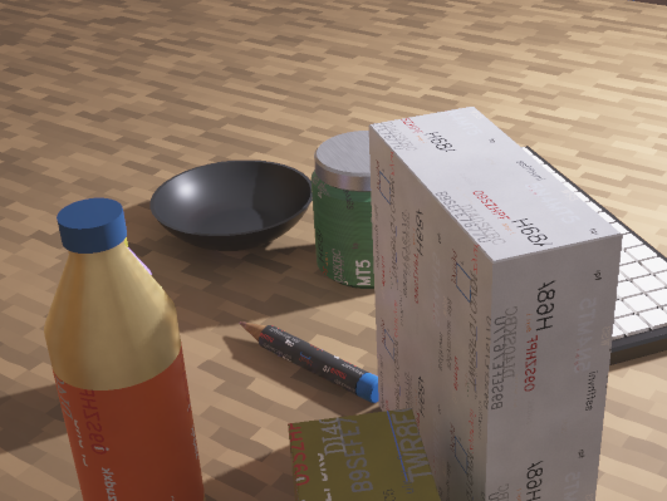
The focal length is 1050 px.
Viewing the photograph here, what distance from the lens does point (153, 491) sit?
1.757 feet

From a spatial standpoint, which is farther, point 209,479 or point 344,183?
point 344,183

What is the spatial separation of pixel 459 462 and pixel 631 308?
0.24 m

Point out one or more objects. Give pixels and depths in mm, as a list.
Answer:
- bowl (233, 204): 895 mm
- bottle (123, 392): 501 mm
- marker (315, 360): 682 mm
- box (494, 330): 454 mm

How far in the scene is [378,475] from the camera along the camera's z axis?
0.50m

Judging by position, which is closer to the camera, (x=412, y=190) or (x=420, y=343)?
(x=412, y=190)

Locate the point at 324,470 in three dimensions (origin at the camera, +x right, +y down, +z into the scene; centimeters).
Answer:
(-0.4, 10.5, 50.1)

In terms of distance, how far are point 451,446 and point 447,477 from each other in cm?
2.6

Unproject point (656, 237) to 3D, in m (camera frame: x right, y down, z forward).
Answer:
(0.254, -0.010, 0.822)

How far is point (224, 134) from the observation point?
1.03 m

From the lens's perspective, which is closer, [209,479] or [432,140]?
[432,140]

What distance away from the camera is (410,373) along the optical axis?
1.907 ft

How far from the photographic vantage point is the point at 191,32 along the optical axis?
1.31 metres

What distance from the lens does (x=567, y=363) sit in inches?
18.76

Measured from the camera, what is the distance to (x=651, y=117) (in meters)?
1.02

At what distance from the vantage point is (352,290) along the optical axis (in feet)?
2.55

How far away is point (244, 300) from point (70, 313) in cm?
28.9

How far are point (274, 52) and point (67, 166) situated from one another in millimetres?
339
